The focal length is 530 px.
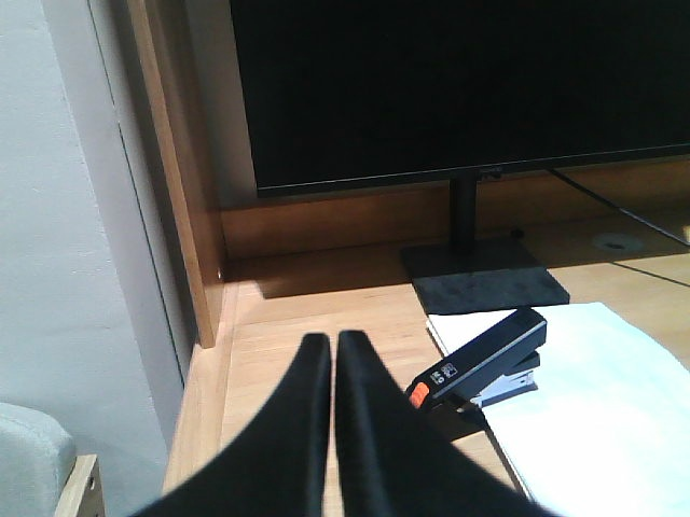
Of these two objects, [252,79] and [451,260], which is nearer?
[252,79]

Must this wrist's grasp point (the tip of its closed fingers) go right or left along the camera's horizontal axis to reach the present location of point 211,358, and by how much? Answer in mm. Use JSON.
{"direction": "left", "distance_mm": 129}

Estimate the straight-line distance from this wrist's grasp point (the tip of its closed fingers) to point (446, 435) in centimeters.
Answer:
36.5

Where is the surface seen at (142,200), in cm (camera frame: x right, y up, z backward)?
(-23.5, 4.3, -66.2)

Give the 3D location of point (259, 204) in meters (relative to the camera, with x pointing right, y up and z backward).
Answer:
(-0.110, 0.047, -0.805)

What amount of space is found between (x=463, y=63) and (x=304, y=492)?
0.574m

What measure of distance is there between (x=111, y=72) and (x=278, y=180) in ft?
0.713

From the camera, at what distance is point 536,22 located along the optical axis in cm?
56.2

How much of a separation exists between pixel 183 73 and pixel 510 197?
51.3 centimetres

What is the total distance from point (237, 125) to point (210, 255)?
20.5 cm

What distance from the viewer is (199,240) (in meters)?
0.596

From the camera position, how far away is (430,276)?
683mm

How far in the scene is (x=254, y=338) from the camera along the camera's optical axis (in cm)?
60.4

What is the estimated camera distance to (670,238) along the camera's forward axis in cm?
71.6

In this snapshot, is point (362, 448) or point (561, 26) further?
point (561, 26)

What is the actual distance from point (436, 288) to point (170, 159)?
343mm

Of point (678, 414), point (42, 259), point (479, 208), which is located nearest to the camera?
point (678, 414)

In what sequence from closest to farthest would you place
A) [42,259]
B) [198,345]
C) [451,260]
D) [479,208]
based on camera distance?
[42,259] → [198,345] → [451,260] → [479,208]

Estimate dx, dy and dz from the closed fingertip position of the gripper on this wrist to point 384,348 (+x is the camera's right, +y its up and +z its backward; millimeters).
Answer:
(56, -92, -448)

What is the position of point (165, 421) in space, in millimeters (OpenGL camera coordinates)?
(-207, -232, -663)

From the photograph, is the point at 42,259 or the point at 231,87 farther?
the point at 231,87

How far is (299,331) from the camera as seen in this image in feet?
2.006

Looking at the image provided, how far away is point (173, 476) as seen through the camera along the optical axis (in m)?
0.440

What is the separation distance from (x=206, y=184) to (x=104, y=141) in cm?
15.5

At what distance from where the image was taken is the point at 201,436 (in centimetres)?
47.2

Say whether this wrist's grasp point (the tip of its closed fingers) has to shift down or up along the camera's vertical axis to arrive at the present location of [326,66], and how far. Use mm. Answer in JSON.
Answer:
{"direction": "up", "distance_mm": 210}

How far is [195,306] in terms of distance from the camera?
58.4 cm
